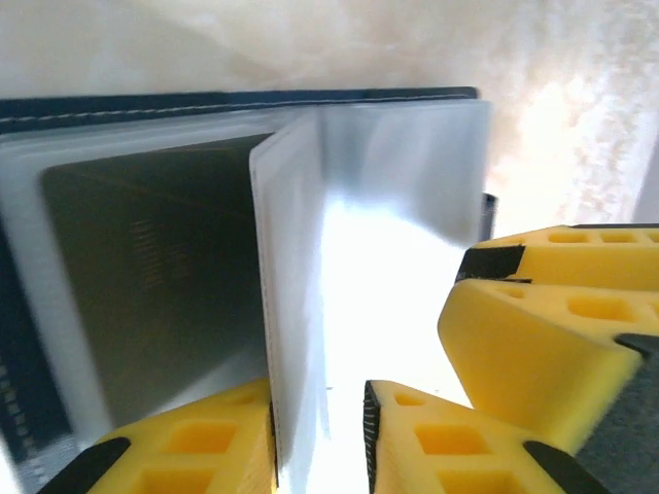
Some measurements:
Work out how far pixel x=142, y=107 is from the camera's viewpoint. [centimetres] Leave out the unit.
8.3

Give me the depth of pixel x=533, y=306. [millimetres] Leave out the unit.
75

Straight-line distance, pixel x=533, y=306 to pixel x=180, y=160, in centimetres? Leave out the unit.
7.5

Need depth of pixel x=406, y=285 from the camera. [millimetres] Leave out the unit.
144

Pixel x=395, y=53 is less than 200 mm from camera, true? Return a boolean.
true

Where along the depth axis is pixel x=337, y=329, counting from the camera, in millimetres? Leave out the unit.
131

